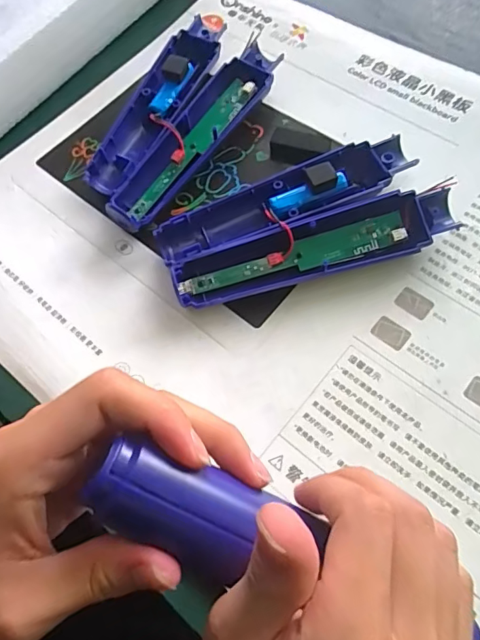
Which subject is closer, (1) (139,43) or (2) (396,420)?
(2) (396,420)

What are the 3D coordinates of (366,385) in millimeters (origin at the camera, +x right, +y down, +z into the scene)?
(71, 37, 273)

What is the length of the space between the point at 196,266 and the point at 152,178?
79 mm

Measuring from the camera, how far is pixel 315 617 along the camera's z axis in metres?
0.139

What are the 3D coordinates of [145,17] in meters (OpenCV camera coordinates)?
(-0.082, -0.264, 0.425)

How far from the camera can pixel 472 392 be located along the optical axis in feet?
0.876

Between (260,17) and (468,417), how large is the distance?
0.357 m

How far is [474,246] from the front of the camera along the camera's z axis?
0.306 meters

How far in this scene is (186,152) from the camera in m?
0.337

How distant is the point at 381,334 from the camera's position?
28.6 cm

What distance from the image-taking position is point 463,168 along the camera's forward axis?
0.330 m

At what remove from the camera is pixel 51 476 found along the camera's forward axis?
0.162 meters

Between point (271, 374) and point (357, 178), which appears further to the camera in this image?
point (357, 178)

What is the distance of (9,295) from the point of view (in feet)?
1.017

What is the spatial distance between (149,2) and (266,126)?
176mm

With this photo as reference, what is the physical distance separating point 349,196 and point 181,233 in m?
0.108

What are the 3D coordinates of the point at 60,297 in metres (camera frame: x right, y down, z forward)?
(-0.114, -0.014, 0.309)

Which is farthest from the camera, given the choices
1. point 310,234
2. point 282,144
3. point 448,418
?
point 282,144

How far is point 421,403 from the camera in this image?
0.875ft

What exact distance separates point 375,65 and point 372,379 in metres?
0.252

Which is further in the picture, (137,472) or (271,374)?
(271,374)

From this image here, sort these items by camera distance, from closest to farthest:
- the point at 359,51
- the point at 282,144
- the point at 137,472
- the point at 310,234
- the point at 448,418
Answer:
the point at 137,472 → the point at 448,418 → the point at 310,234 → the point at 282,144 → the point at 359,51

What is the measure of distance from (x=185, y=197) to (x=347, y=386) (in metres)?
0.169
